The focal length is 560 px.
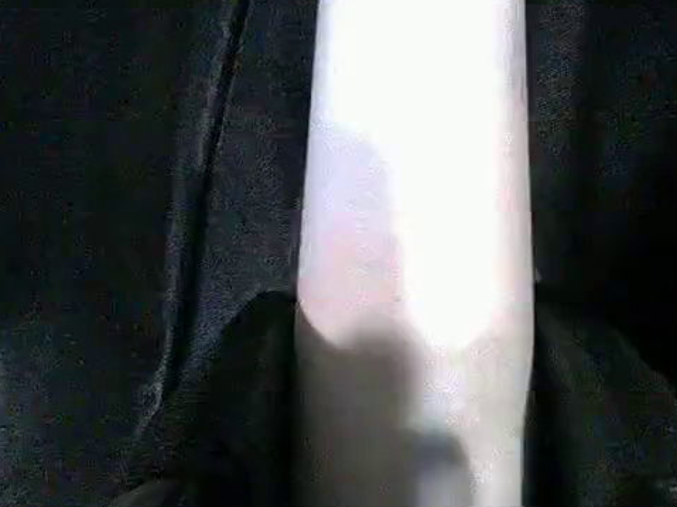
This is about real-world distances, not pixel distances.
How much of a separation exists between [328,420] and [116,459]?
0.177 ft

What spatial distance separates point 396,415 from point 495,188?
0.039 metres

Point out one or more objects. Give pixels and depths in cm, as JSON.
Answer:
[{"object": "white table leg", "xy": [413, 202], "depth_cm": 8.5}]

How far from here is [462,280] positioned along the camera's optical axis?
0.083 m

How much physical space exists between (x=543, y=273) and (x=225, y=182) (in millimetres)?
68

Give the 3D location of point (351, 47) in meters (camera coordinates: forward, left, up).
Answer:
(0.093, -0.002, 0.035)

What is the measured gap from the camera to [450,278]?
0.083 m

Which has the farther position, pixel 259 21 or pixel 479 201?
pixel 259 21

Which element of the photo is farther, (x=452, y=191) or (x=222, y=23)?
(x=222, y=23)

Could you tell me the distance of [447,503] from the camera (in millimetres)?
79

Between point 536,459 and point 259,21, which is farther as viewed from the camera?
point 259,21

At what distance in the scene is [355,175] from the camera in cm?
8.9

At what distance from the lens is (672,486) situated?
2.35 inches

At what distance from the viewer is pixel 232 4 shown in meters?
0.123

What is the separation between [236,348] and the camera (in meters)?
0.084

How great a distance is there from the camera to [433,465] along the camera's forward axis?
0.261ft

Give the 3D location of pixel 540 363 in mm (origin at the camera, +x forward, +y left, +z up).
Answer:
(85, -32, -17)
